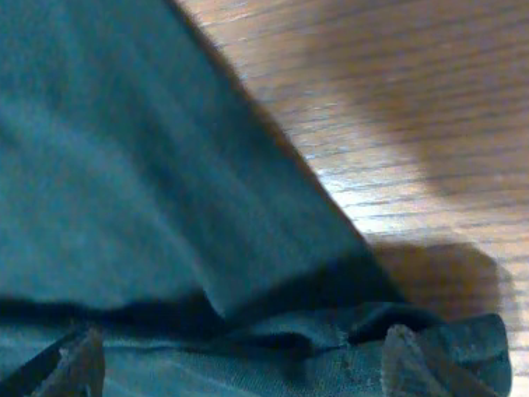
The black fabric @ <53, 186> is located 10 cm from the end effector's fingertips.
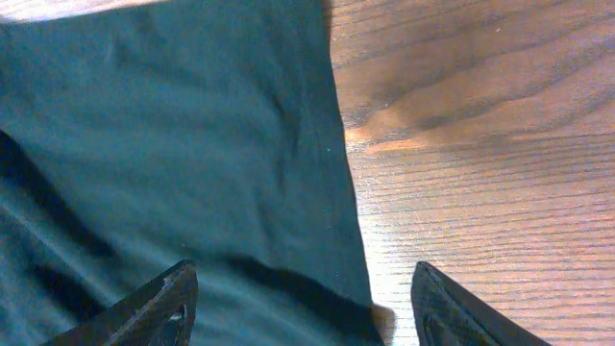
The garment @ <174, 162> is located 16 cm from the end effector's fingertips.
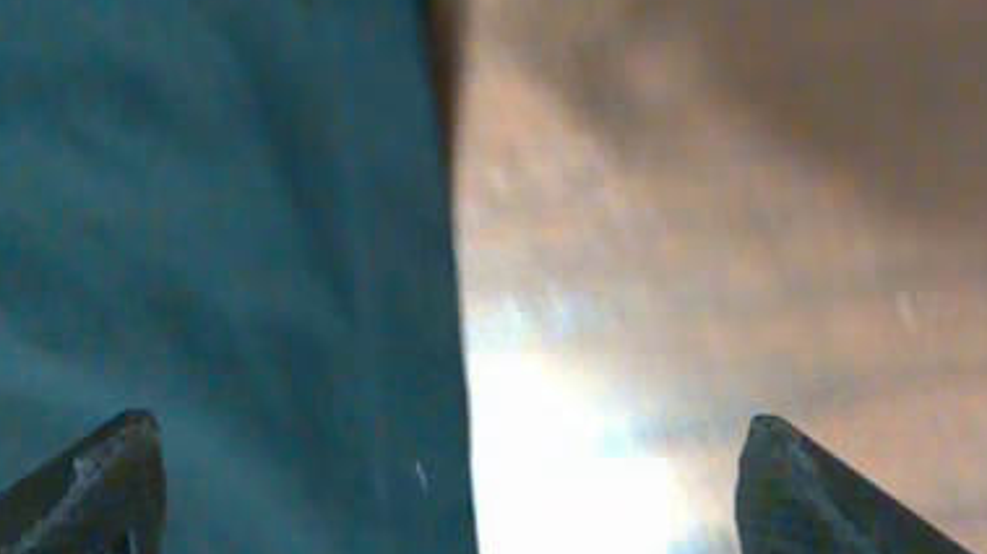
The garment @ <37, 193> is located 16 cm from the end effector's fingertips.
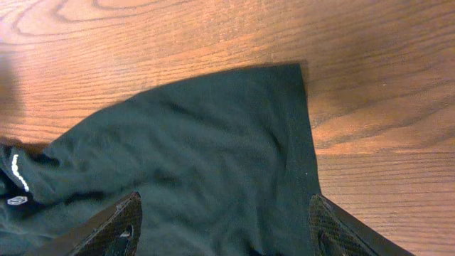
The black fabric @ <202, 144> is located 17 cm from the end effector's fingertips.
